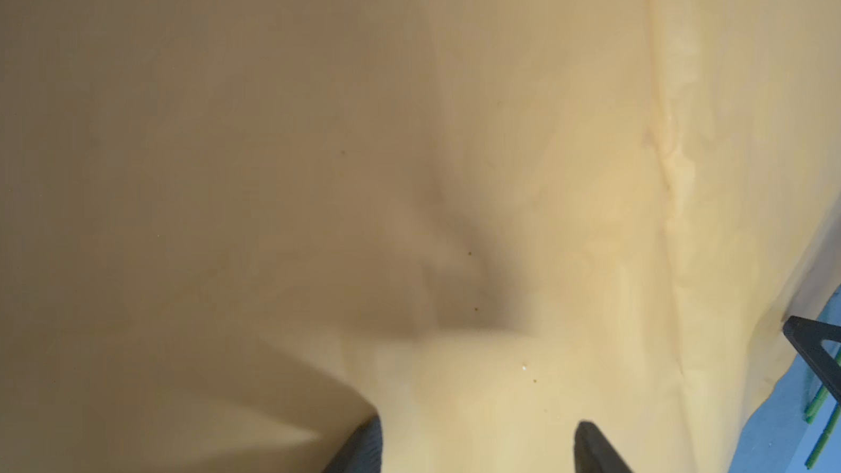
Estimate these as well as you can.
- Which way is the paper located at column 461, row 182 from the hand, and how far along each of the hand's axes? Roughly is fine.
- 1 millimeter left; 60 millimeters up; 25 millimeters forward
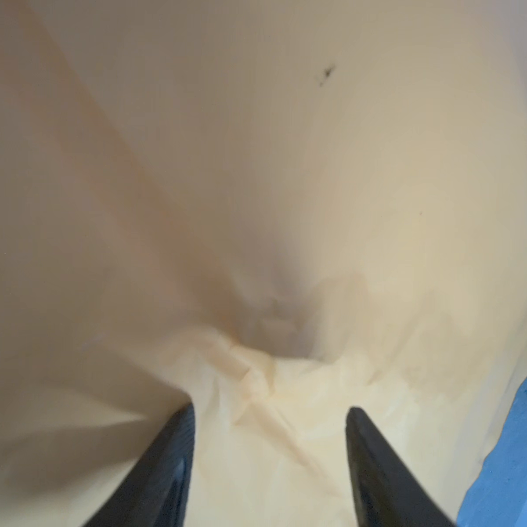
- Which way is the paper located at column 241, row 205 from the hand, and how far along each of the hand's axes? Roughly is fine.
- 5 millimeters left; 61 millimeters up; 25 millimeters forward
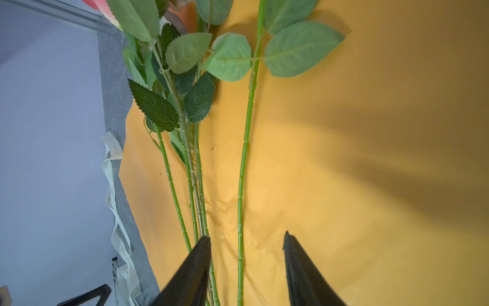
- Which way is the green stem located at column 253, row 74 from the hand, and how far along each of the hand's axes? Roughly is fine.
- 9 millimeters right; 72 millimeters up; 105 millimeters forward
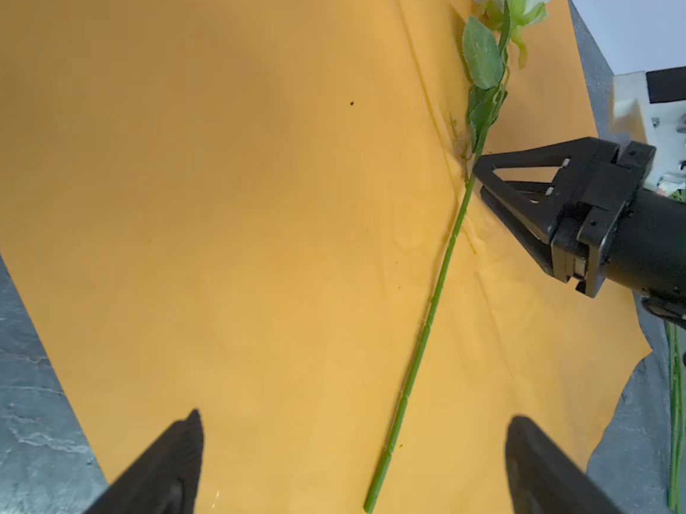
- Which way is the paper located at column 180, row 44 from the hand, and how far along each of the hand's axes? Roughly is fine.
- 85 millimeters left; 69 millimeters up; 172 millimeters forward
